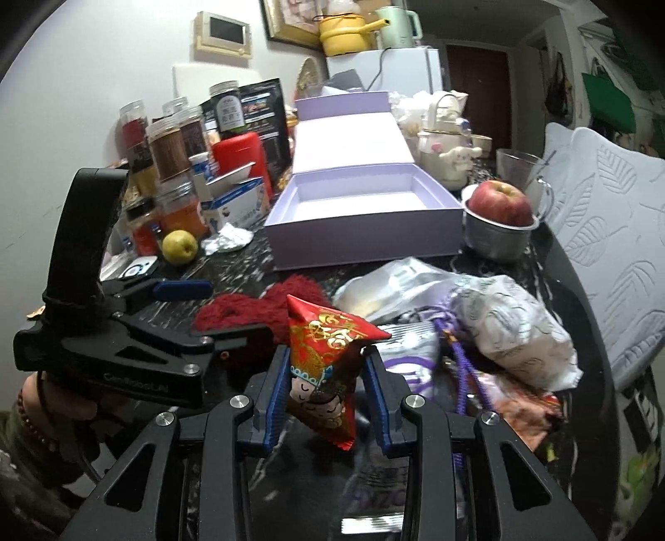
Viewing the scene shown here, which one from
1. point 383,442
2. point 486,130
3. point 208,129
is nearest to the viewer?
point 383,442

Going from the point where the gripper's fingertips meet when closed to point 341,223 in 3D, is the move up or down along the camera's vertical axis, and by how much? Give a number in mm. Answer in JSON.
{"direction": "up", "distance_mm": 98}

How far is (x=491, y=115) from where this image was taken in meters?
2.43

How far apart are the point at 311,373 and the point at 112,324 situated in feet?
0.36

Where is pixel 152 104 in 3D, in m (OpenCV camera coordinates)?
(-0.403, -0.414, 0.376)

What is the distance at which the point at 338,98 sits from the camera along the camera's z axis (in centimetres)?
48.7

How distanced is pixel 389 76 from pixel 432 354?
1169 millimetres

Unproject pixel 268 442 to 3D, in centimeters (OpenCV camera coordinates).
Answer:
(-1.7, 4.7, 6.4)

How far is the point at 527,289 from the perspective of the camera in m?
0.21

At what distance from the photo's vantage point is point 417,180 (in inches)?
15.56

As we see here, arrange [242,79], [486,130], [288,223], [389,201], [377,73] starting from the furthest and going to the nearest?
[486,130] → [377,73] → [242,79] → [389,201] → [288,223]

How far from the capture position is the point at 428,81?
0.77 m

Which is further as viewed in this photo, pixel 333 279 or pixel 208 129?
pixel 208 129

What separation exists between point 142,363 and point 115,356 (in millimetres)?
15

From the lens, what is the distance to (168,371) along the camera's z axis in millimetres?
87

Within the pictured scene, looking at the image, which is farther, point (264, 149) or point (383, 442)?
point (264, 149)

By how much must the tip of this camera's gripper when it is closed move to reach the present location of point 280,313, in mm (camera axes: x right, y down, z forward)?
(-33, -16, 44)

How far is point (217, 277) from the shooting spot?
0.31 metres

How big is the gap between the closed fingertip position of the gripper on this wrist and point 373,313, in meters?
0.05

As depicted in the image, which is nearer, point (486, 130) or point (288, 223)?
point (288, 223)

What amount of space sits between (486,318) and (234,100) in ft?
1.64

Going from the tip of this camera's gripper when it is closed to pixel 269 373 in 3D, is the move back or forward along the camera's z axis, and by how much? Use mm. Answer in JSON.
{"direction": "back", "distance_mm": 36}

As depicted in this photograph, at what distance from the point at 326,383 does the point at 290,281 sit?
0.377ft

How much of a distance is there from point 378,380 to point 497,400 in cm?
6.6

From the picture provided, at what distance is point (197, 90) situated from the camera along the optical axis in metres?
0.46

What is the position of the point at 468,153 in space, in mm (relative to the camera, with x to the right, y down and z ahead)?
(251, -232, 361)

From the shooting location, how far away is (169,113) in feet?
1.16
